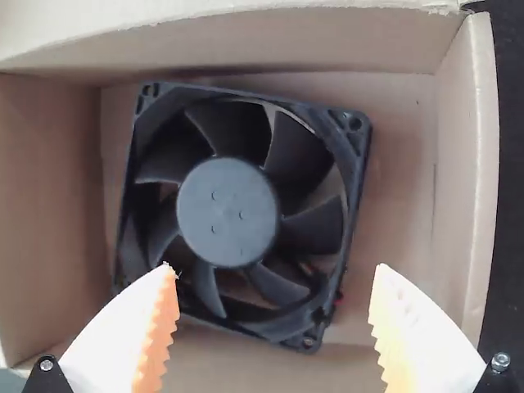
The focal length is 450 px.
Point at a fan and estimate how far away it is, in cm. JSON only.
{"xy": [228, 167], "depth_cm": 17.0}
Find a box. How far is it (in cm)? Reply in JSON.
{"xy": [410, 63], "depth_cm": 15.7}
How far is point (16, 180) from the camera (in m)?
0.156
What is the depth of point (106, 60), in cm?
15.1
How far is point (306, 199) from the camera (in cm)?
19.4
